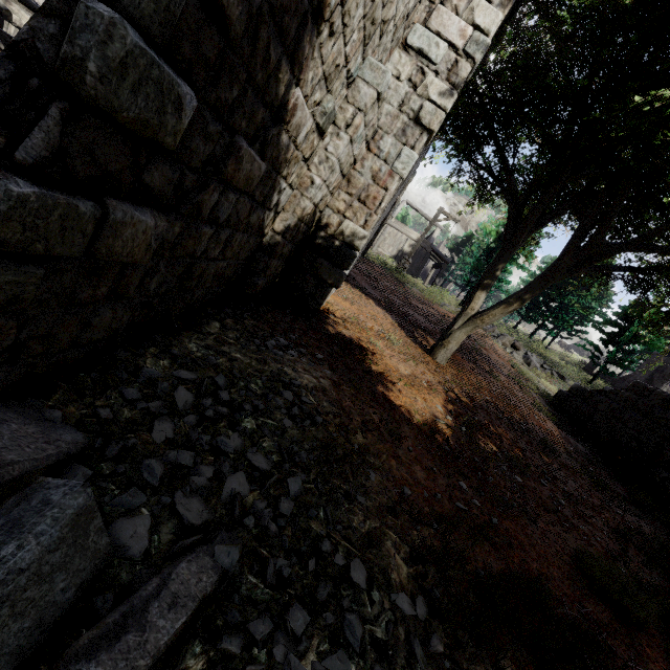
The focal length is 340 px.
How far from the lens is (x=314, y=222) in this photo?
6316 millimetres

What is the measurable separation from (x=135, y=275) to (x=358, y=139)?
4388mm

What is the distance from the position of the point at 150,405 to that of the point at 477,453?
4875 mm

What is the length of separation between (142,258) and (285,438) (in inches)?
80.1

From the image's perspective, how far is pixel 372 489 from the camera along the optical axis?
11.1ft

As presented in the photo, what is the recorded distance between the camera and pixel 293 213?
520cm

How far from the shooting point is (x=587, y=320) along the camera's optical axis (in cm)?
3080

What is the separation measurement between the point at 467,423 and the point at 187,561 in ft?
17.3

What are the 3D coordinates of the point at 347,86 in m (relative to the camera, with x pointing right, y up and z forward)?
(0.17, 3.51, 4.73)

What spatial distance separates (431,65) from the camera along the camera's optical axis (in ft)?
19.3

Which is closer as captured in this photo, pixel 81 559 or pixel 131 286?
pixel 81 559

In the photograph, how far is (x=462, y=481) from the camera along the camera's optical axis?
4438 mm

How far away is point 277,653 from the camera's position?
1807 mm

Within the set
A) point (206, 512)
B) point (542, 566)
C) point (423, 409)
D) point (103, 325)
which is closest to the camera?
point (206, 512)

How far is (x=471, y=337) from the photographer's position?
535 inches

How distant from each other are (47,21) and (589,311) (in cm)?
3831

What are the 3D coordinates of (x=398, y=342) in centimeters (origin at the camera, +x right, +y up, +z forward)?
(149, -19, 790)

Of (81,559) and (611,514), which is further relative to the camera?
(611,514)

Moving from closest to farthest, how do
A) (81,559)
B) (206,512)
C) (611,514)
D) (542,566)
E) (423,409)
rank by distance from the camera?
1. (81,559)
2. (206,512)
3. (542,566)
4. (423,409)
5. (611,514)

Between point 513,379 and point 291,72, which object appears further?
point 513,379

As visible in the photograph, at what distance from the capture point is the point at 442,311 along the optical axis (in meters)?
16.7

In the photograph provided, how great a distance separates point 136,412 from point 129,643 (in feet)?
5.18

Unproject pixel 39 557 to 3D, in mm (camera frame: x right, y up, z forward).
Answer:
(-1204, -906, 1364)
